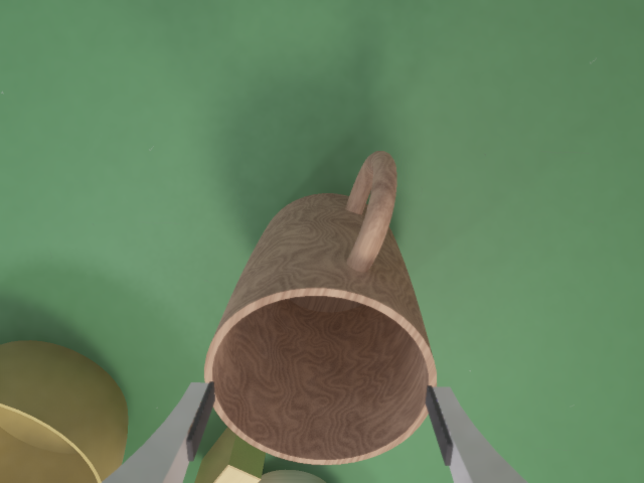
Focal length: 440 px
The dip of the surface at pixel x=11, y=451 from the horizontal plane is 69 degrees.
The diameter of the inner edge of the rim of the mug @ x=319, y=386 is 9.0 cm.
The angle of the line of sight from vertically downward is 26 degrees.
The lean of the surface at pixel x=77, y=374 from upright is 15 degrees.
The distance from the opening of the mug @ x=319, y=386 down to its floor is 11.1 cm.
